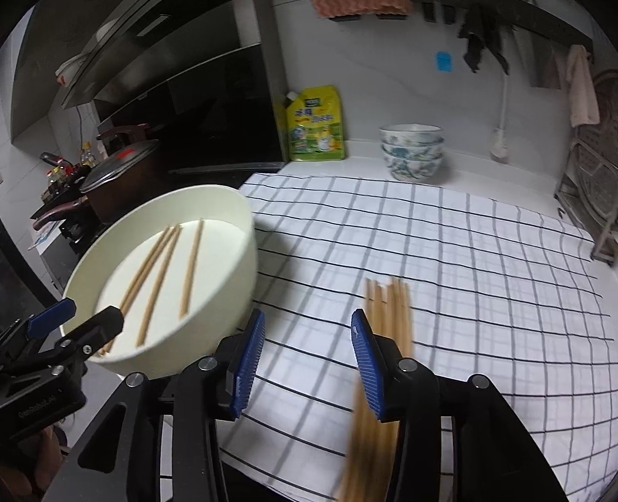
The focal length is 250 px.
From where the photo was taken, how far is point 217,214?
36.0 cm

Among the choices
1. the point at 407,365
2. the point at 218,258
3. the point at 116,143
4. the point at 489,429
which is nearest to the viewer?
the point at 489,429

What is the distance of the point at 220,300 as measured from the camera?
0.194 m

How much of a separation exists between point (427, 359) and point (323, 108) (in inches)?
20.48

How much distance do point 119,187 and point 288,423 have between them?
0.432 metres

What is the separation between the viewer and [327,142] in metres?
0.525

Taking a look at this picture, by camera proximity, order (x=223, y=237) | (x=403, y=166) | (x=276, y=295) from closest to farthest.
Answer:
1. (x=276, y=295)
2. (x=223, y=237)
3. (x=403, y=166)

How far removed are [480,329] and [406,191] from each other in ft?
0.820

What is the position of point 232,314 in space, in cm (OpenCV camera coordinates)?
(-7.1, 6.0, 22.1)

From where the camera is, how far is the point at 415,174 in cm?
39.8

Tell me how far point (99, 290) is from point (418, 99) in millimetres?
676

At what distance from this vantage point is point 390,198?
1.254 feet

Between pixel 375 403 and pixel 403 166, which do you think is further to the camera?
pixel 403 166

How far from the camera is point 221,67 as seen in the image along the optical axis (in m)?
0.423

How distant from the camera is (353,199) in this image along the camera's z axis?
396 millimetres

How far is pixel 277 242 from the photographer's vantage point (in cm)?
34.7

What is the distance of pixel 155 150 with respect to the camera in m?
0.375

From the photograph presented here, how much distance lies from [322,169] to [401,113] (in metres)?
0.216

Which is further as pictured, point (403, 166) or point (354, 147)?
point (354, 147)

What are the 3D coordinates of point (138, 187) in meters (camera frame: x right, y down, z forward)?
(-0.303, -0.116, 0.361)

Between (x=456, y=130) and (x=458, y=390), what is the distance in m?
0.534

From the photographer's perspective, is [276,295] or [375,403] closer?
[375,403]

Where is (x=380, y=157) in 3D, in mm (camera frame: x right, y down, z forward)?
(162, -212, 522)
